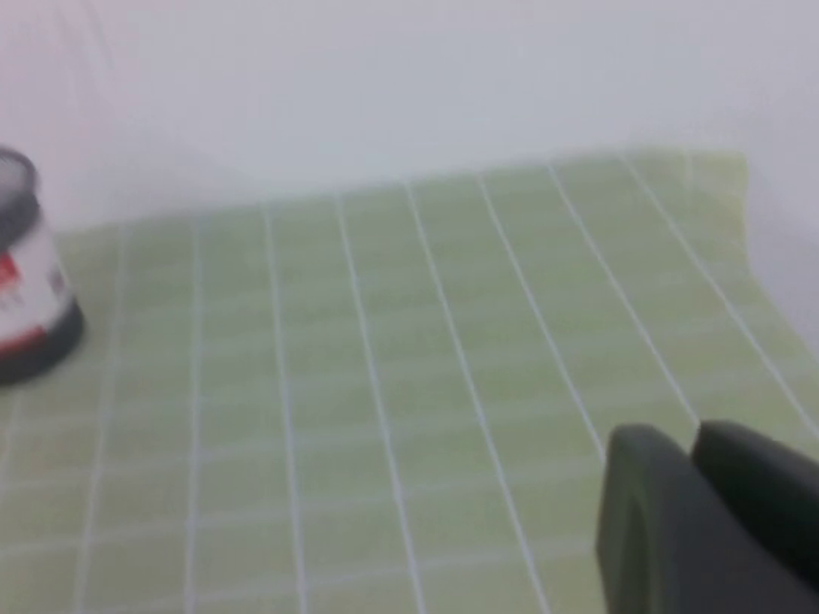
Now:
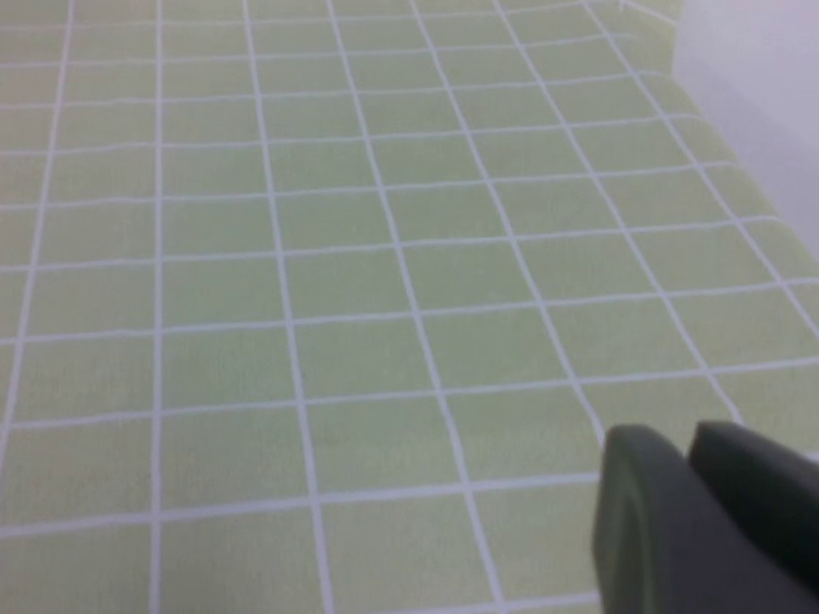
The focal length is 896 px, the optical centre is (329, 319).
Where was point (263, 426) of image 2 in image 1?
out of view
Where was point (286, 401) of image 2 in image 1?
out of view
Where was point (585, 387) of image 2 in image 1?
out of view
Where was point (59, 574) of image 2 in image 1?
out of view
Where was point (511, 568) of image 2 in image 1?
out of view
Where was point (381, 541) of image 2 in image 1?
out of view
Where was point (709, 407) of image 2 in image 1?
out of view
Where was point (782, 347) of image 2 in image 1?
out of view
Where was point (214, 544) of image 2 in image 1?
out of view
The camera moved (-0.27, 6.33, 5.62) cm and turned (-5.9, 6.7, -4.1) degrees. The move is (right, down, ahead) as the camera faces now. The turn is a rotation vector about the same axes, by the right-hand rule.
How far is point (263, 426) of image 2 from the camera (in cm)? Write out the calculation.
In image 1: out of view, so can't triangulate
Estimated depth ~ 31.0 cm
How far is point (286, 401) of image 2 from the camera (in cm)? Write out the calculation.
In image 1: out of view, so can't triangulate
Estimated depth ~ 31.9 cm
